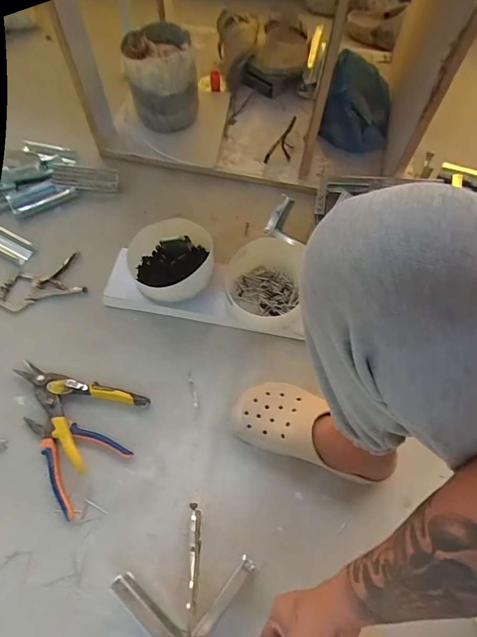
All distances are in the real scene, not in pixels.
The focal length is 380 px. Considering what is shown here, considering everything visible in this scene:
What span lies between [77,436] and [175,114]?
0.71m

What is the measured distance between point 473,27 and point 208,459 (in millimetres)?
736

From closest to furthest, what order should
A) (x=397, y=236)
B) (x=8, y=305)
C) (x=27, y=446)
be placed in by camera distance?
(x=397, y=236) → (x=27, y=446) → (x=8, y=305)

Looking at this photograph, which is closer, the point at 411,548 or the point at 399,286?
the point at 399,286

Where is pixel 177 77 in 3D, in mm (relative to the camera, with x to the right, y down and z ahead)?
(-129, -512, 819)

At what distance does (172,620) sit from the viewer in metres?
0.52

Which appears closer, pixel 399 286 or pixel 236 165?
pixel 399 286

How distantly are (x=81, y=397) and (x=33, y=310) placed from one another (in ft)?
0.67

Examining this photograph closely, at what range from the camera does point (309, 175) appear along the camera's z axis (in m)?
0.87

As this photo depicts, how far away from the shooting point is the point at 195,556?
526 millimetres

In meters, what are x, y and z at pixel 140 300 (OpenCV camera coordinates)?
(-0.186, -0.033, 0.733)

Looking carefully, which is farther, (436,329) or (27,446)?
(27,446)

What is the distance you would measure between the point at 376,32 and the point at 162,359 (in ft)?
3.67

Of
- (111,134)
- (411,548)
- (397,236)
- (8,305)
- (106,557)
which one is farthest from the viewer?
(111,134)

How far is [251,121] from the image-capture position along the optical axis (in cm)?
92.5

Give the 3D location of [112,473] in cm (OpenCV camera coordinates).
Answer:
(-19.8, 24.3, 60.6)

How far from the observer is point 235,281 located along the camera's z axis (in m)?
0.73

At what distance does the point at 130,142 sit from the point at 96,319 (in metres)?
0.45

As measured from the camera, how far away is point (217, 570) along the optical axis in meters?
0.55

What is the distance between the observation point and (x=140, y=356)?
2.243 ft

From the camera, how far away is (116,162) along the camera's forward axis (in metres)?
0.91

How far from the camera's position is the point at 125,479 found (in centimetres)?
60.4

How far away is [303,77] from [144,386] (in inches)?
32.83
